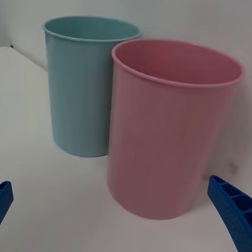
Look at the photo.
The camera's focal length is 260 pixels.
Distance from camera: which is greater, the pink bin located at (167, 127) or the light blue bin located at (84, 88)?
The light blue bin is the more distant one.
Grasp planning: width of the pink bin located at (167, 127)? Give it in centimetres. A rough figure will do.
It's about 15cm across.
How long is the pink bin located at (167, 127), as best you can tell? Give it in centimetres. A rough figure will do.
26cm, roughly.
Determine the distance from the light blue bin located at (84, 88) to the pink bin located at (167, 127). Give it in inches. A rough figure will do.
6in
